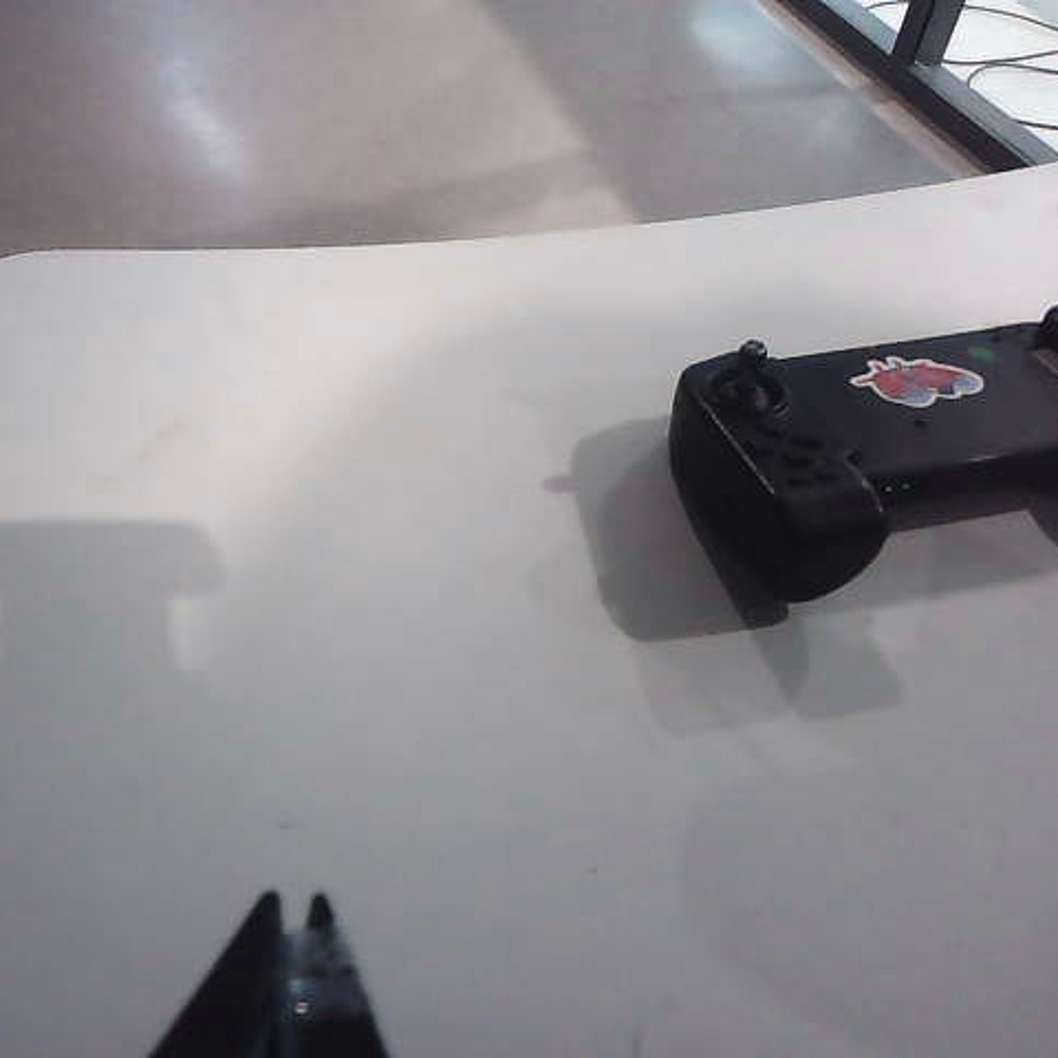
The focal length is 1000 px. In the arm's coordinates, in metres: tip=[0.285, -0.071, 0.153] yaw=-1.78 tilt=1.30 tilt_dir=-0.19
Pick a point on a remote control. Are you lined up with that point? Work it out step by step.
Remote control: at (865, 452)
Spot straight below the gripper: below the picture
Error right in the picture ≈ 0.176 m
Error up in the picture ≈ 0.246 m
Picture right, in the arm's axes = (cos(yaw), sin(yaw)) = (cos(-1.78), sin(-1.78)) = (-0.208, -0.978)
Picture up, in the arm's axes = (-sin(yaw), cos(yaw)) = (0.978, -0.208)
Move = error right * picture right + error up * picture up = 0.176 * (-0.208, -0.978) + 0.246 * (0.978, -0.208) = (0.204, -0.223) m
Target = tip + move = (0.285, -0.071) + (0.204, -0.223) = (0.489, -0.294) m
Distance to move = sqrt(0.204^2 + (-0.223)^2) = 0.302 m
Lined up (within 0.02 m)? 0.302 >= 0.02, so no
